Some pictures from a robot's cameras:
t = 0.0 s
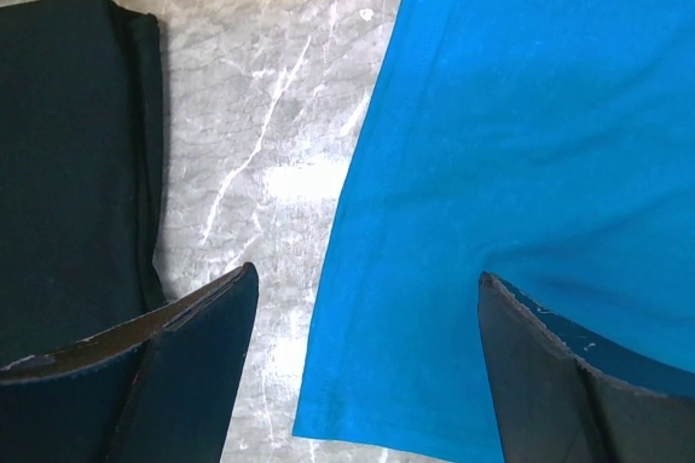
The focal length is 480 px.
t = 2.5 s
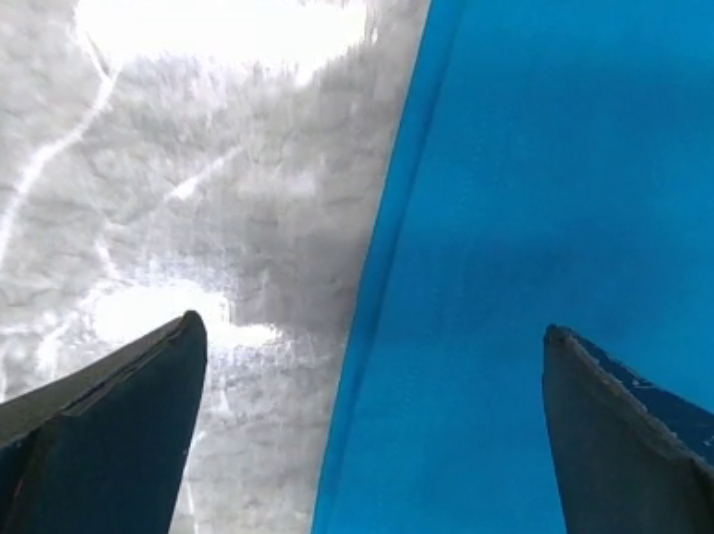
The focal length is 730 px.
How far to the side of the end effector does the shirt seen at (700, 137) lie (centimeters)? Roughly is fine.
Right: 8cm
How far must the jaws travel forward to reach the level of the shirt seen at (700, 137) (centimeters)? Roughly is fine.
6cm
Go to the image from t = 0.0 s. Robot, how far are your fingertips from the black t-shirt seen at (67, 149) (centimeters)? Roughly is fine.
21cm
